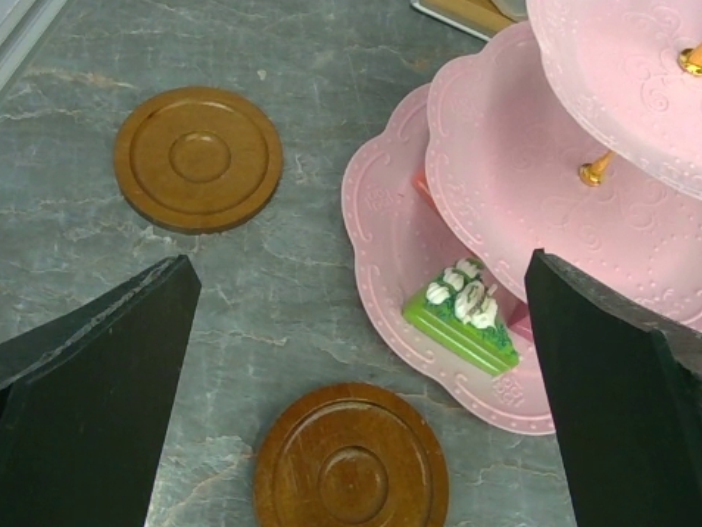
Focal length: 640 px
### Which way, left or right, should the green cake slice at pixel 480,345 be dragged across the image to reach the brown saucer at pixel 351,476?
left

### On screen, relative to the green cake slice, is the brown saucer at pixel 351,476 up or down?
down

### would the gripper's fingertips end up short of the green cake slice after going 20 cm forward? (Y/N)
N

